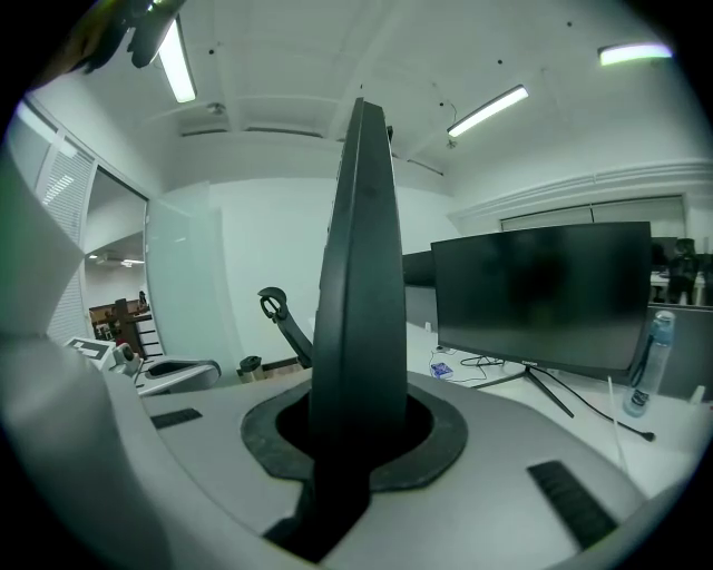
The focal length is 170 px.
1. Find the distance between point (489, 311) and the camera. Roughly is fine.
16 in.
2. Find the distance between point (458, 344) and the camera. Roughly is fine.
19 in.
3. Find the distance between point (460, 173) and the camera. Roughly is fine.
115 in.
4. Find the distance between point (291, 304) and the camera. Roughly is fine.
79 in.
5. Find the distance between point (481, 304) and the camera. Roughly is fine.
16 in.
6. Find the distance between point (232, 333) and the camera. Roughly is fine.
67 in.
